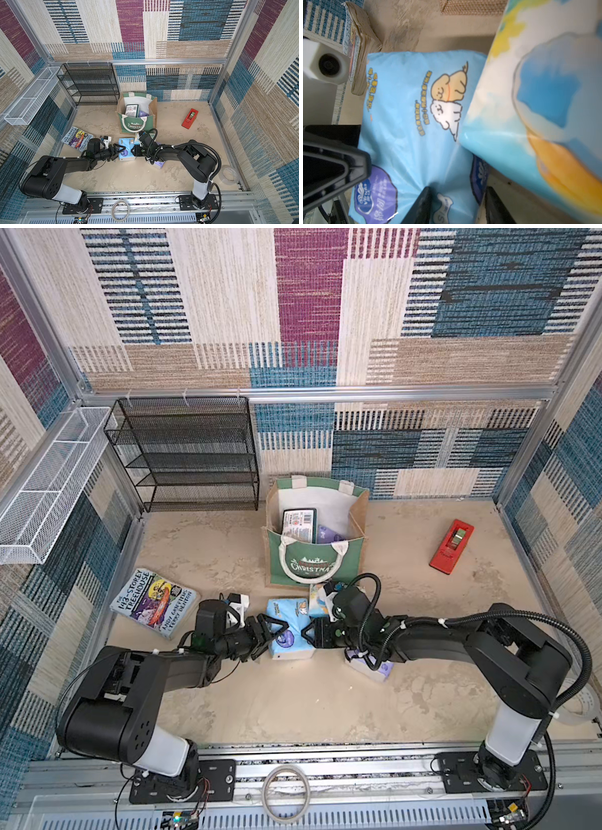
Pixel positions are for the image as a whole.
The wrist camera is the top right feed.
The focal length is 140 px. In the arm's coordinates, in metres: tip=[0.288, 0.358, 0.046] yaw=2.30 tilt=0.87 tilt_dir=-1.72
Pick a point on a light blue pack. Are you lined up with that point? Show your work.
Light blue pack: at (414, 125)
Going straight down, the gripper lands at: (459, 196)
Error right in the image ≈ -0.017 m
Error up in the image ≈ 0.045 m
Image right, in the arm's axes = (cos(yaw), sin(yaw)) = (cos(2.30), sin(2.30)) = (-0.666, 0.746)
Image up, in the arm's axes = (-sin(yaw), cos(yaw)) = (-0.746, -0.666)
Move = error right × image right + error up × image up = -0.017 × (-0.666, 0.746) + 0.045 × (-0.746, -0.666) = (-0.022, -0.043) m
Goal = tip + move = (0.288, 0.358) + (-0.022, -0.043) = (0.266, 0.315) m
Distance to move = √((-0.022)² + (-0.043)²) = 0.048 m
Lined up (within 0.02 m)? 0.048 ≥ 0.02, so no
